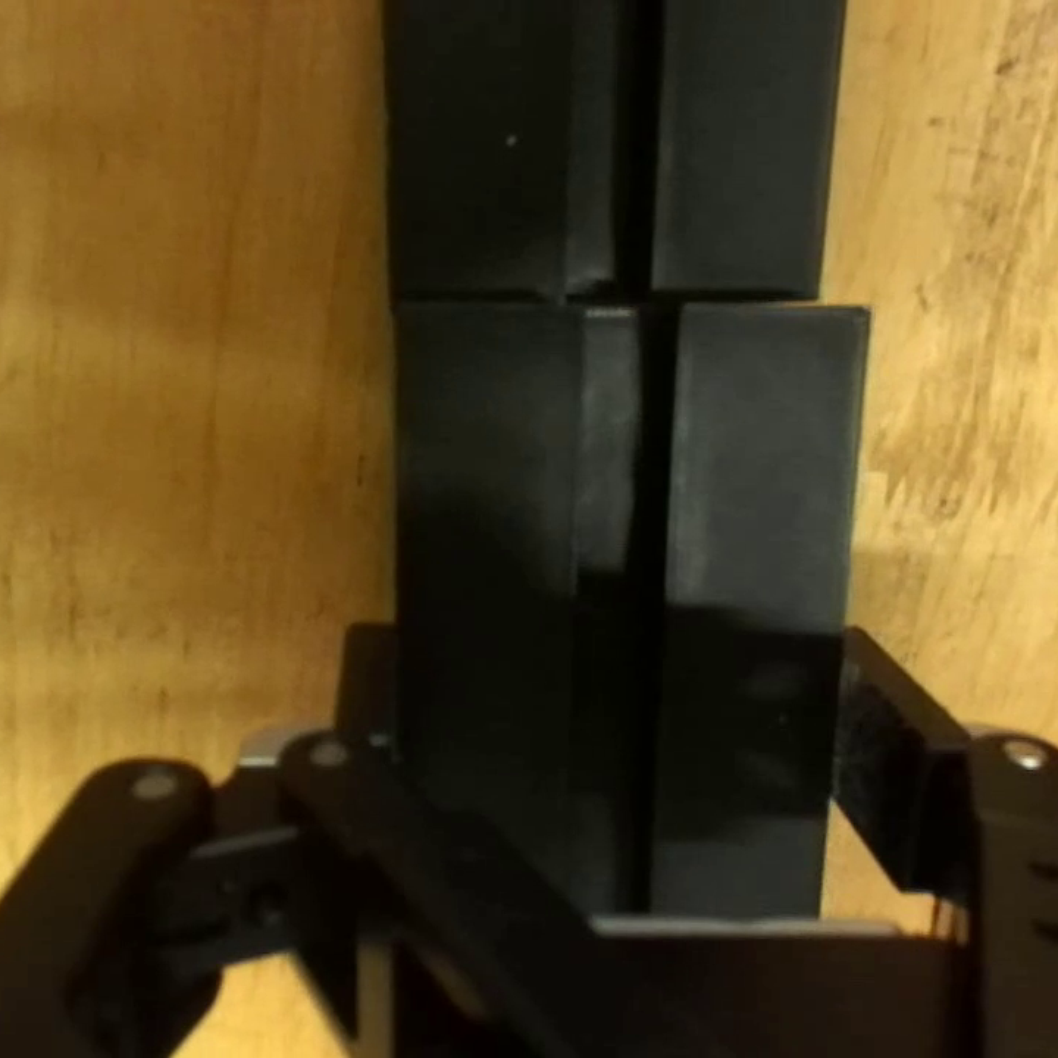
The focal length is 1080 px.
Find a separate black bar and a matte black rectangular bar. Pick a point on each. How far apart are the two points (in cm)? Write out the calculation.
Separate black bar: at (766, 420), depth: about 13.6 cm
Matte black rectangular bar: at (747, 49), depth: about 13.2 cm
Gap in the image plane: about 4.5 cm
Depth gap = 13.6 - 13.2 = 0.4 cm
Straight-line distance = sqrt(gap in the image plane^2 + depth gap^2) = sqrt(4.5^2 + 0.4^2) = 4.5 cm
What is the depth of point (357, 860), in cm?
10.0
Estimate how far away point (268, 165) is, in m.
0.16
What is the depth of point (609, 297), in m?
0.14
